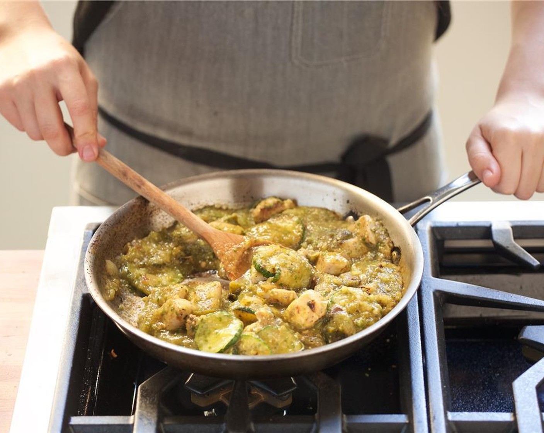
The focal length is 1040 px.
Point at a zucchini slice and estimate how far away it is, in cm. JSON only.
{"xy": [217, 331], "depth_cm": 83.8}
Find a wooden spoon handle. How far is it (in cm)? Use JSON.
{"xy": [149, 191], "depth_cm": 95.4}
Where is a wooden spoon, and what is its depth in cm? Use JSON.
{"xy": [157, 196], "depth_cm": 95.6}
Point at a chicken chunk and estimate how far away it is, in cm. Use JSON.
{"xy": [270, 208], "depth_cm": 99.8}
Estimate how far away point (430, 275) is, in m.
0.928
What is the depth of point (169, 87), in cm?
115.7
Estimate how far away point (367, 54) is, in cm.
115.3
